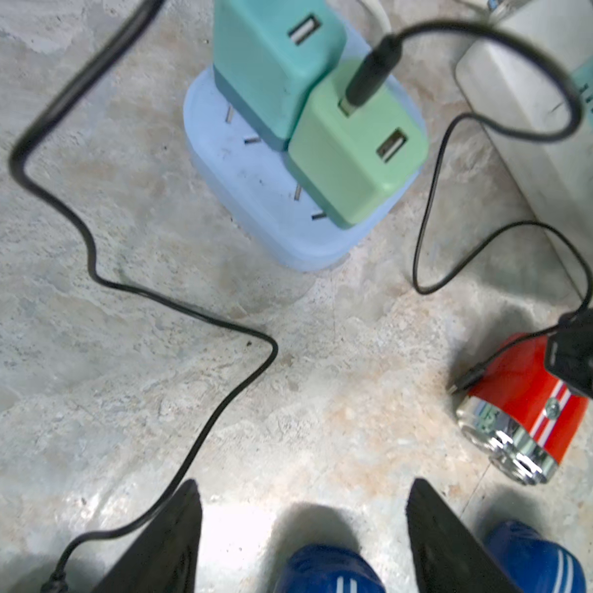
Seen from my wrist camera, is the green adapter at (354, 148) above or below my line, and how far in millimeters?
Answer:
The gripper's vertical error to the green adapter at (354, 148), expressed in its own frame, is 81 mm up.
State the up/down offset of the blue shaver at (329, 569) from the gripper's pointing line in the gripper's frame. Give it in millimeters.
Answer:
In the wrist camera image, the vertical offset of the blue shaver at (329, 569) from the gripper's pointing line is 86 mm down.
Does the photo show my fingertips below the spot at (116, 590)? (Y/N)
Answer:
N.
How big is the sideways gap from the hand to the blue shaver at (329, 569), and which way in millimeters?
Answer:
Compared with the fingertips, the blue shaver at (329, 569) sits off to the side by 12 mm right.
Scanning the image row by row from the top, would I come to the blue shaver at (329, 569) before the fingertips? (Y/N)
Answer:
N.
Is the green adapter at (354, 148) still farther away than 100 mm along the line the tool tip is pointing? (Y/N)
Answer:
N
